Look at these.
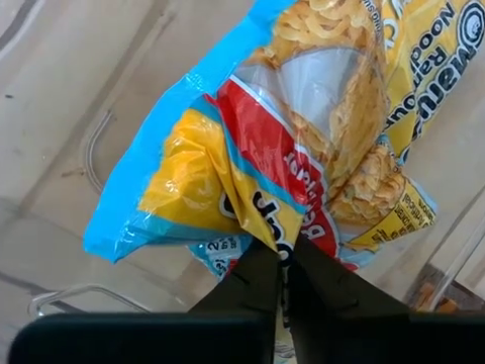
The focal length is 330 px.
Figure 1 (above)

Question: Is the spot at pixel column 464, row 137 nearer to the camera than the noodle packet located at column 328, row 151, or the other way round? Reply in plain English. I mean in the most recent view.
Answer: Between the spot at pixel column 464, row 137 and the noodle packet located at column 328, row 151, the nearer to the camera turns out to be the noodle packet located at column 328, row 151.

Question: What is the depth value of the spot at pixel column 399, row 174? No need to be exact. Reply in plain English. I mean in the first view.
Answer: The camera sees the spot at pixel column 399, row 174 at a depth of 0.12 meters.

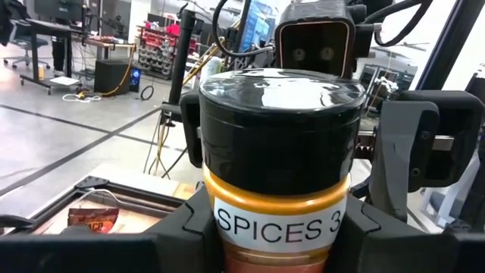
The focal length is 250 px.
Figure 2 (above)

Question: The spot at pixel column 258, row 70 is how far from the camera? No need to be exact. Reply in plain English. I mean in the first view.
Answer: The spot at pixel column 258, row 70 is at a depth of 0.09 meters.

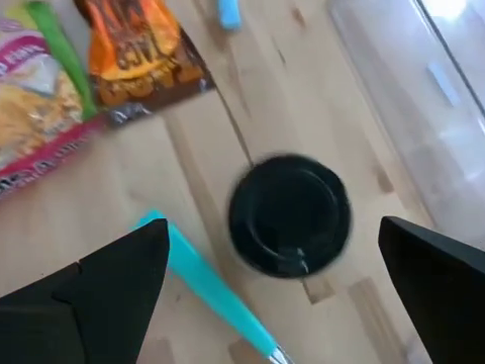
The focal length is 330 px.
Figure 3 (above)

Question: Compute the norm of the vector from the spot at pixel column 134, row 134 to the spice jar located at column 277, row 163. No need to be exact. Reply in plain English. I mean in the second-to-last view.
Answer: In the real scene, the spot at pixel column 134, row 134 and the spice jar located at column 277, row 163 are separated by 3.42 meters, point to point.

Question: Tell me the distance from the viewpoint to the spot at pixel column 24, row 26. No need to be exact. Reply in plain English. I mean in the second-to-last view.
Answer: The camera sees the spot at pixel column 24, row 26 at a depth of 3.52 meters.

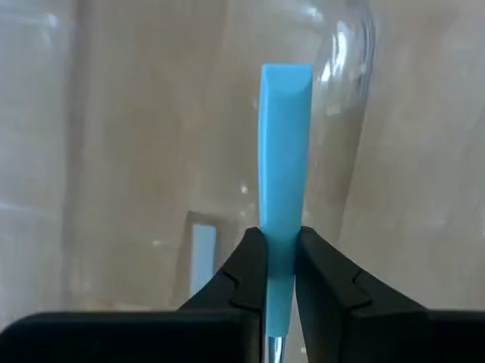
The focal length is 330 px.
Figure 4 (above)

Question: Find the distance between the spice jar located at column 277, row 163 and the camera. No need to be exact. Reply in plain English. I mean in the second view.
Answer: The spice jar located at column 277, row 163 sits 0.05 meters from the camera.

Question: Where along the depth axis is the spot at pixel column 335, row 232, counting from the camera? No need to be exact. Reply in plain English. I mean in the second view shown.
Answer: The camera is separated from the spot at pixel column 335, row 232 by 0.06 meters.

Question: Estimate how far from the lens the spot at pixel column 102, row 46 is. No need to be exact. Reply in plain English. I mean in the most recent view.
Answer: Looking through the camera, the spot at pixel column 102, row 46 is about 0.12 meters away.

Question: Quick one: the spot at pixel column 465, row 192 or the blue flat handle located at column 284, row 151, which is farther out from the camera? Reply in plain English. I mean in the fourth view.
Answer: Between the blue flat handle located at column 284, row 151 and the spot at pixel column 465, row 192, the one lying at greater depth is the spot at pixel column 465, row 192.

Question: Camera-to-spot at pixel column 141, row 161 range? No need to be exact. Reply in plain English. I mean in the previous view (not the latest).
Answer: The spot at pixel column 141, row 161 is at a depth of 0.22 meters.

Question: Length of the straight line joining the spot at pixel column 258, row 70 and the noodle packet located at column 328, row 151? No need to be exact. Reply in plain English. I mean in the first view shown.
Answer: A string stretched from the spot at pixel column 258, row 70 to the noodle packet located at column 328, row 151 would measure 0.03 meters.

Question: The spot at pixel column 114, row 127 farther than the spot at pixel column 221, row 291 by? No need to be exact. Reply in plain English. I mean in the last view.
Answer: Subtracting the depth of the spot at pixel column 221, row 291 from that of the spot at pixel column 114, row 127 gives 0.06 meters.

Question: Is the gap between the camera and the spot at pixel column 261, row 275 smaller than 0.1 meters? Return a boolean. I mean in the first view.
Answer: True

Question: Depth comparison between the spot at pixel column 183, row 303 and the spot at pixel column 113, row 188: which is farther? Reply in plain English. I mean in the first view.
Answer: Between the spot at pixel column 183, row 303 and the spot at pixel column 113, row 188, the greater distance from the camera belongs to the spot at pixel column 183, row 303.

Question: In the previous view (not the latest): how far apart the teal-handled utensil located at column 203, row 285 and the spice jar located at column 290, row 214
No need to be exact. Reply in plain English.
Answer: The spice jar located at column 290, row 214 lies at a distance from the teal-handled utensil located at column 203, row 285 of about 0.10 meters.

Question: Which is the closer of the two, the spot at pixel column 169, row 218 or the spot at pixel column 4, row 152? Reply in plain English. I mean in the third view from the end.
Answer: Between the spot at pixel column 169, row 218 and the spot at pixel column 4, row 152, the one closer to the camera is the spot at pixel column 169, row 218.

